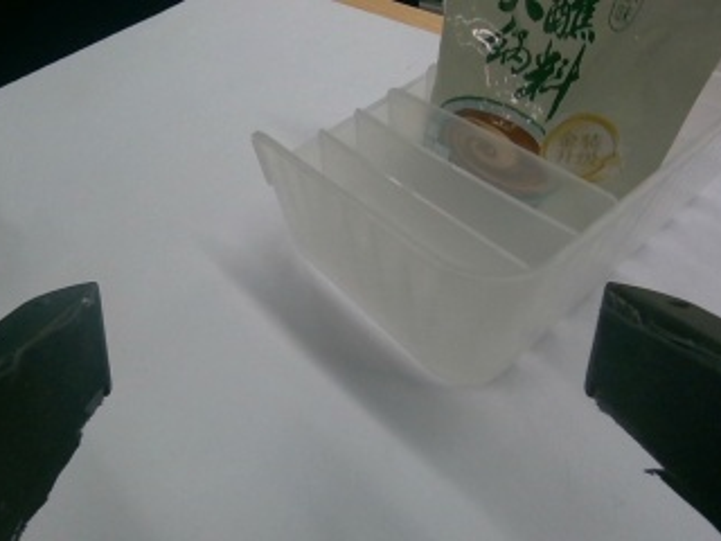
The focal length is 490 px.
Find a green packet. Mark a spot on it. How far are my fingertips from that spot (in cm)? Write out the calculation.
Where the fingertips would meet: at (342, 298), depth ≈ 11.2 cm
Green packet: at (573, 73), depth ≈ 19.0 cm
Forward = object depth - fingertip depth = 19.0 - 11.2 = 7.8 cm
Right of the fingertips ≈ 9.6 cm
Down from the fingertips ≈ -8.3 cm
Total distance = √(forward² + right² + down²) = √(7.8² + 9.6² + (-8.3)²) = 14.9 cm
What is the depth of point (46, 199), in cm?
34.0
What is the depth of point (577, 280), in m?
0.191
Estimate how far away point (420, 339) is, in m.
0.213
